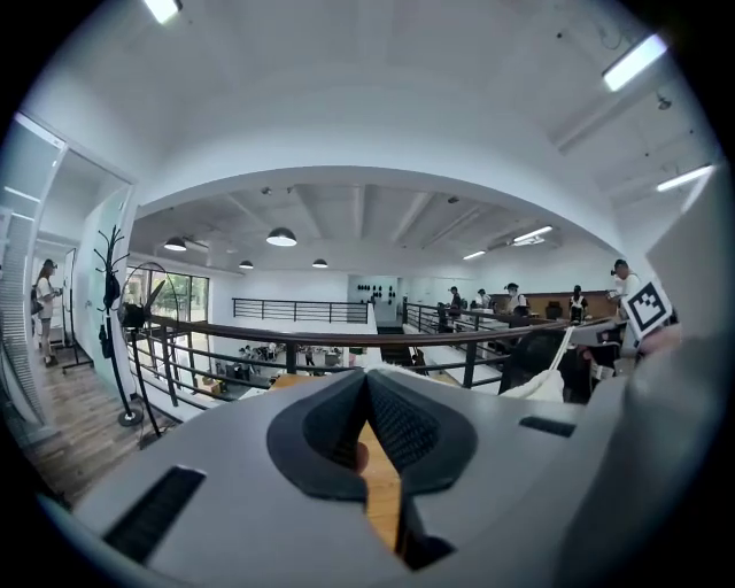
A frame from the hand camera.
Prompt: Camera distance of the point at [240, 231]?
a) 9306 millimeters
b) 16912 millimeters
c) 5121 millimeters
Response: c

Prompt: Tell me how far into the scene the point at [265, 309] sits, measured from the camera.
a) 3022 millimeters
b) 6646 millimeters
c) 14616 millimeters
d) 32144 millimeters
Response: b

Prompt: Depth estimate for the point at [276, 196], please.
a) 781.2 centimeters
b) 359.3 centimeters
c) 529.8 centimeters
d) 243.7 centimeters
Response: b

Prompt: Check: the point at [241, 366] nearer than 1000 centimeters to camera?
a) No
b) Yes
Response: b

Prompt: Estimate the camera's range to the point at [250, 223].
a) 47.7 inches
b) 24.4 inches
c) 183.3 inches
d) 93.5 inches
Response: c

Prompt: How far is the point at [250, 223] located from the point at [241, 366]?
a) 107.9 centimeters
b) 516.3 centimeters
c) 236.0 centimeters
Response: b

